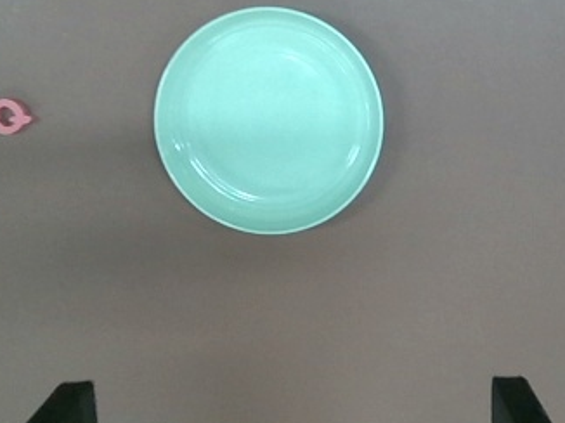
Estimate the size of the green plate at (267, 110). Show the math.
Physical span ≈ 19.7 cm
Edge pixels: (155, 120), (382, 120)
Span in the image = 382 - 155 = 227 px
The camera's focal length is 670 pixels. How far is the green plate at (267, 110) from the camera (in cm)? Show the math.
Distance = focal length · physical span / span in the image = 670 · 19.7 / 227 = 58.1 cm
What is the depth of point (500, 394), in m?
0.138
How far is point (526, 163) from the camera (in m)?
0.606
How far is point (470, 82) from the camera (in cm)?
59.5
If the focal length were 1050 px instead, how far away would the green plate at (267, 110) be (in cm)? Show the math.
Distance = focal length · physical span / span in the image = 1050 · 19.7 / 227 = 91.1 cm
